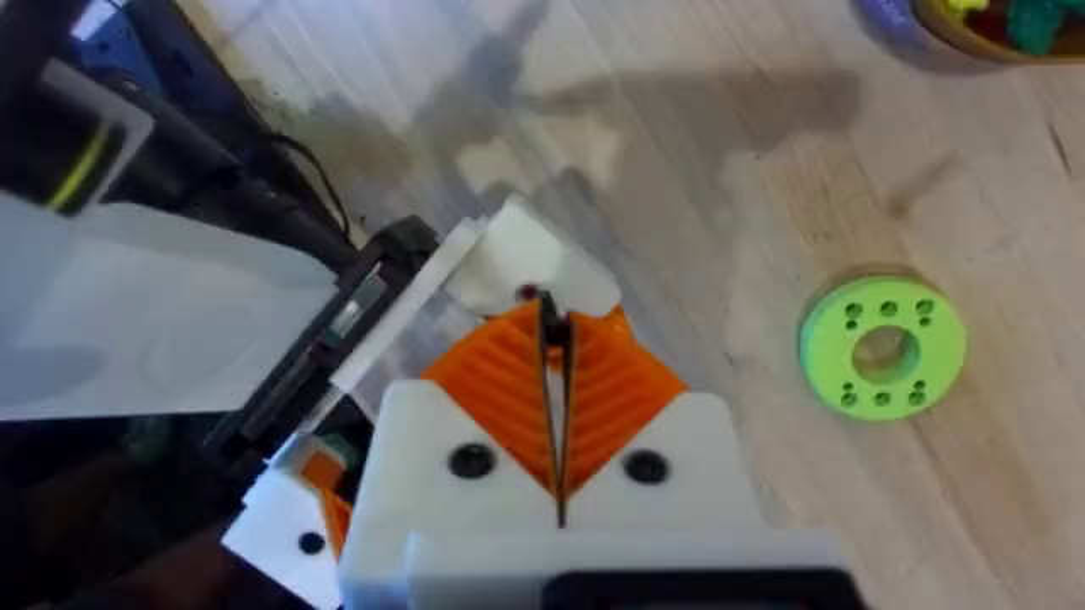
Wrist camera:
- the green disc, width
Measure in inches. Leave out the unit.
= 3.6
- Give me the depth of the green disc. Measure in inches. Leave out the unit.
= 14.5
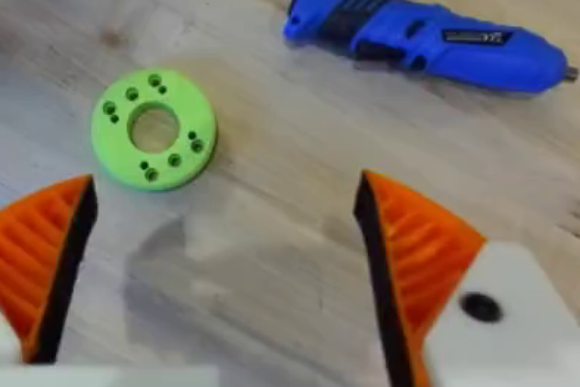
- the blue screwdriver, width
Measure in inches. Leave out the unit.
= 1.9
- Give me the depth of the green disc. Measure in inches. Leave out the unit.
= 15.3
